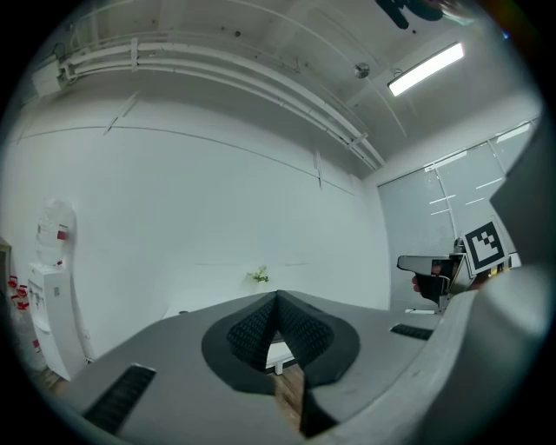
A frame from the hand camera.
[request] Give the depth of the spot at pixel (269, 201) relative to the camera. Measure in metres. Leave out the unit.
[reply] 1.275
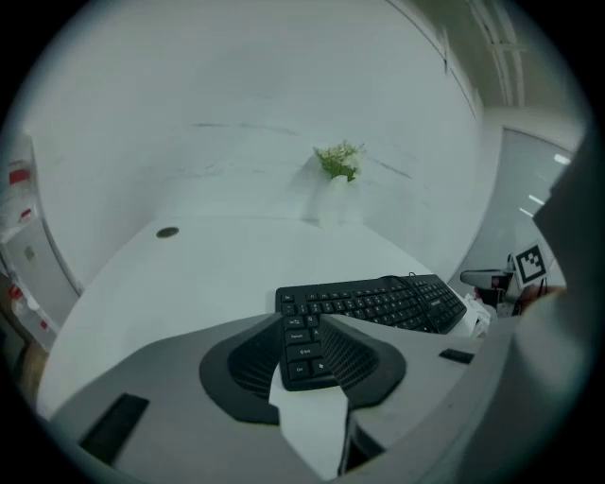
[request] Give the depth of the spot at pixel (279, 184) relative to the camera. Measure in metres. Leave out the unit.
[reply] 0.479
